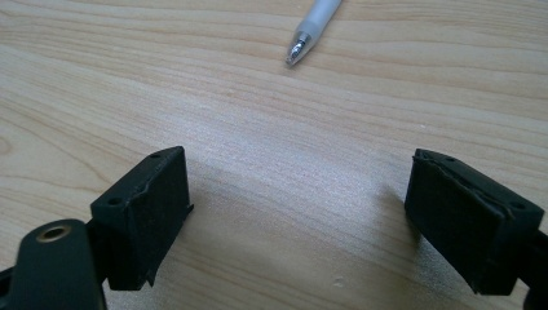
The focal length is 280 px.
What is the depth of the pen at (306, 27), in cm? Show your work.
Actual span ≈ 1.1 cm
Endpoints: (299, 23), (319, 35)
Span in pixels = √((319 - 299)² + (35 - 23)²) = 23 px
Depth = focal length × actual span / span in pixels = 280 × 1.1 / 23 = 13.4 cm
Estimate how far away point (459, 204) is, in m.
0.068
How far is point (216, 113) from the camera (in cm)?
12.0
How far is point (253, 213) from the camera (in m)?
0.100
